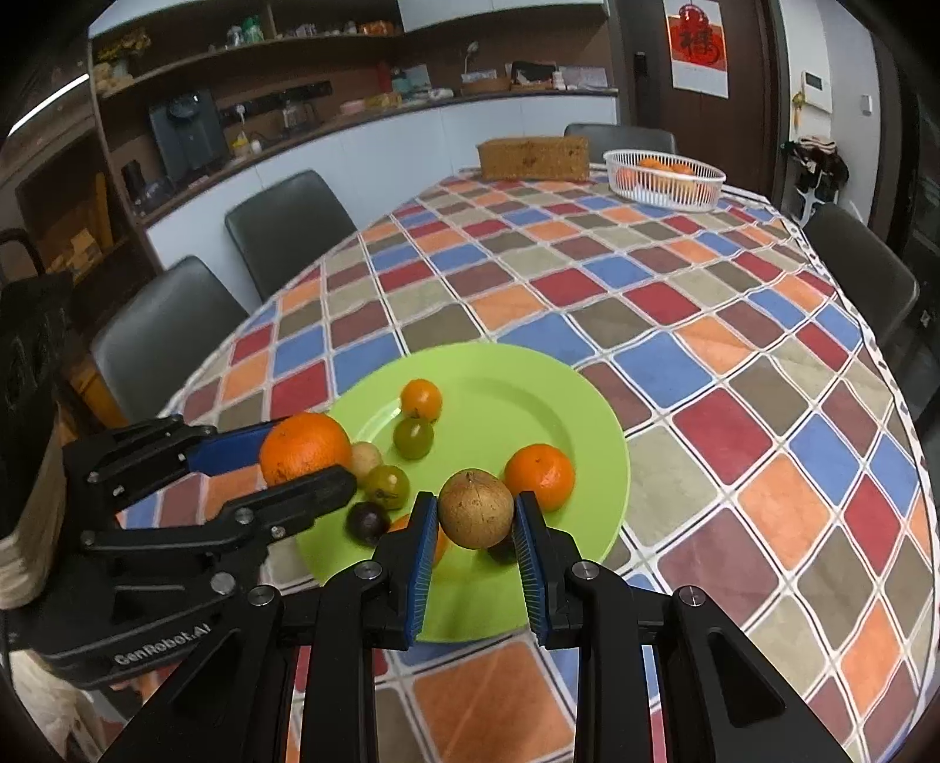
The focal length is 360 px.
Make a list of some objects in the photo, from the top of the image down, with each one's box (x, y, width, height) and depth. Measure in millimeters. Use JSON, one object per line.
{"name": "gray chair", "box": [565, 123, 112, 40], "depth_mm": 832}
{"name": "brown wicker basket", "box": [478, 137, 111, 44], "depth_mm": 642}
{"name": "white plastic basket", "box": [603, 149, 123, 63], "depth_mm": 496}
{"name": "gray chair", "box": [226, 171, 129, 130], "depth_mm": 835}
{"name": "green plate", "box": [298, 342, 331, 300], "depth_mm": 265}
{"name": "dark purple fruit", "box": [488, 532, 28, 33], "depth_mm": 179}

